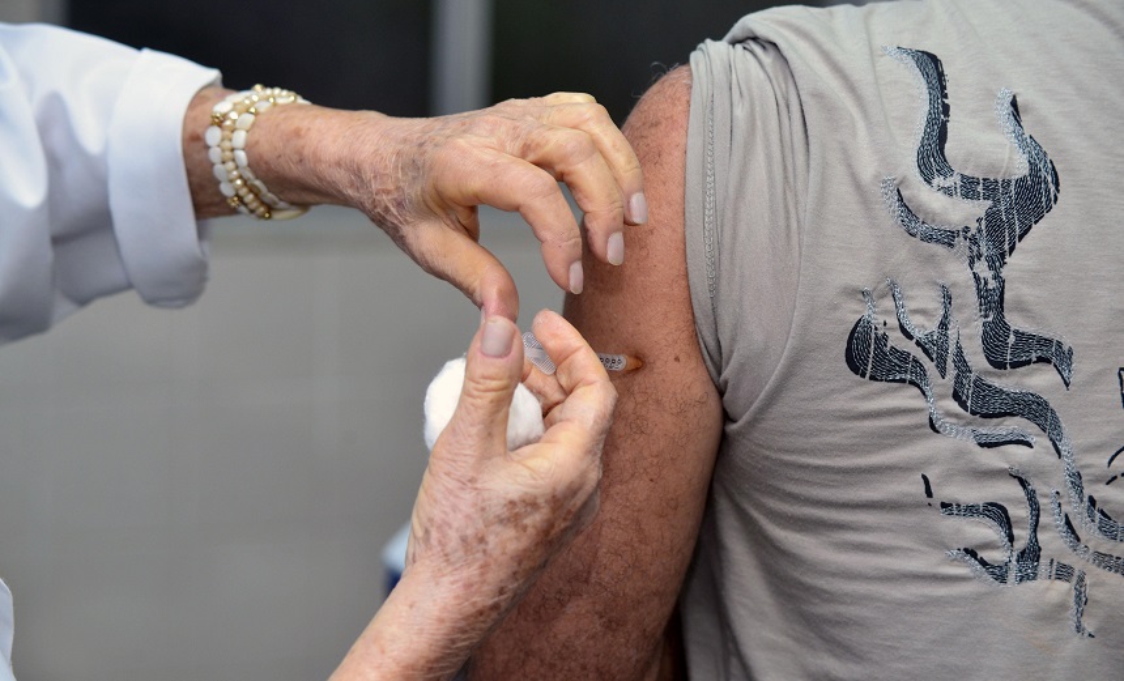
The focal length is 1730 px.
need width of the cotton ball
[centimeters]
Approximately 5.1 centimetres.
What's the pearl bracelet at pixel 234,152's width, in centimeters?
Approximately 6.8 centimetres.
